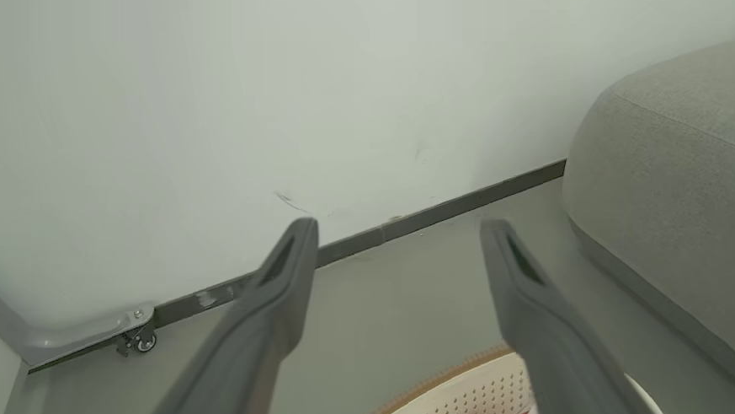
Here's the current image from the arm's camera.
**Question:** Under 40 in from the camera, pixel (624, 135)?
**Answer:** yes

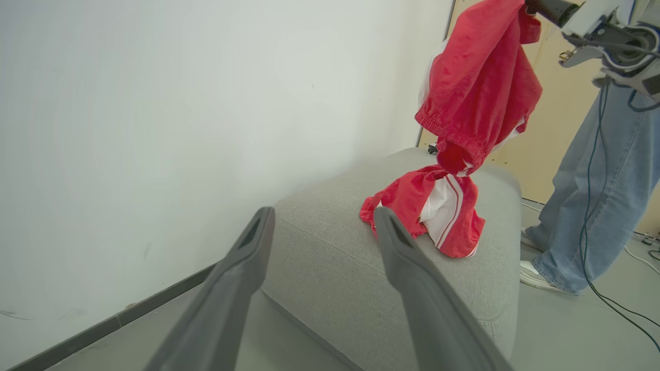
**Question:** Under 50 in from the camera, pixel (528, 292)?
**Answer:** yes

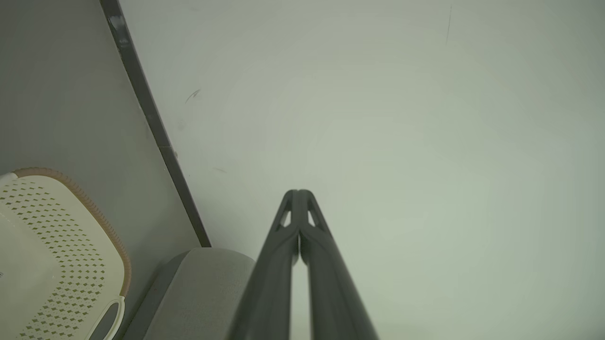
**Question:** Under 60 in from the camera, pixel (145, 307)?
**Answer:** yes

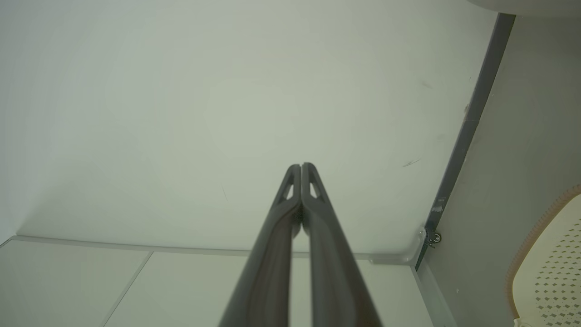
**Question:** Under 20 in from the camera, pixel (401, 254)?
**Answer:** no

